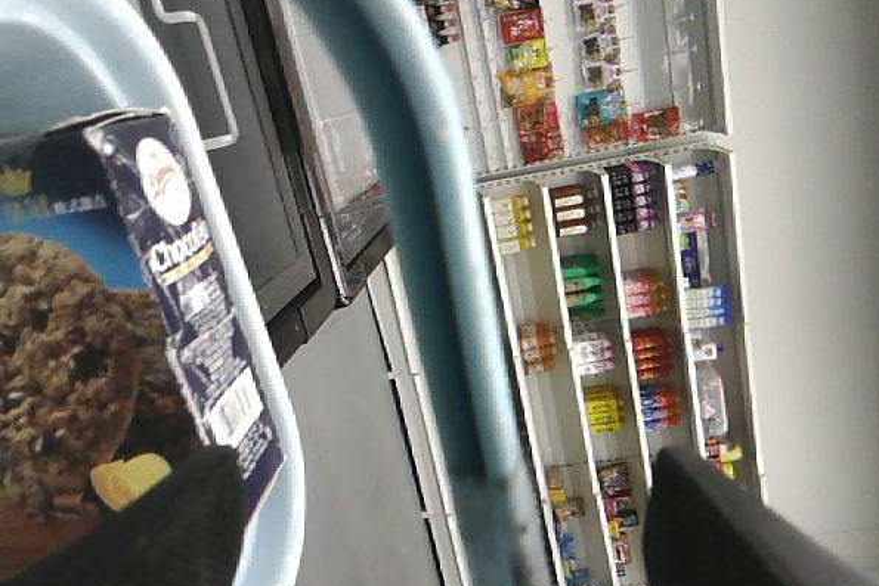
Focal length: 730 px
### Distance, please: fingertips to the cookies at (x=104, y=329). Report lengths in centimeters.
Looks like 13.6cm.

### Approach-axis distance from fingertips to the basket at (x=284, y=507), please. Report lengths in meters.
Close to 0.130m.

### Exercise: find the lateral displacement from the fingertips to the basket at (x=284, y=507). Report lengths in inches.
2.4in to the left to line up with the basket at (x=284, y=507).

